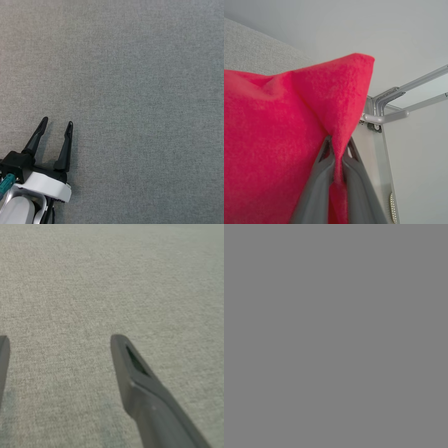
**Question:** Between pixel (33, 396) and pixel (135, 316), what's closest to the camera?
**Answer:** Pixel (33, 396) is closer.

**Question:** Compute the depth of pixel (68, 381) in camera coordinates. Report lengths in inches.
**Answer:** Close to 5.2 in.

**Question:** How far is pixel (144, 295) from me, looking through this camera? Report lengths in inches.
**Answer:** Pixel (144, 295) sits about 8.1 in away.

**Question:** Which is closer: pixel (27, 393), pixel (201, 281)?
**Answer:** Pixel (27, 393) is the nearer one.

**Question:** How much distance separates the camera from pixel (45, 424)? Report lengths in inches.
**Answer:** About 4.5 in.

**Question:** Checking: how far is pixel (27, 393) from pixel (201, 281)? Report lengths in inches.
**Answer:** About 7.4 in, straight-line.

